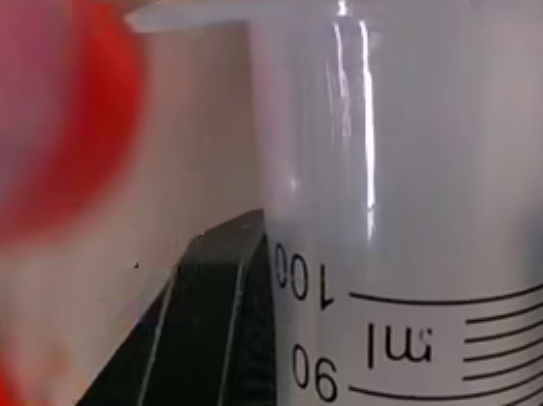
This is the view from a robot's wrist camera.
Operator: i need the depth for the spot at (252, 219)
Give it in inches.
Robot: 3.5
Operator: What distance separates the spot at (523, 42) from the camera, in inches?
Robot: 2.9
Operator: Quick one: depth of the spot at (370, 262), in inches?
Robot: 3.1
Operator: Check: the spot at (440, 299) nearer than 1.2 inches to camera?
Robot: No.
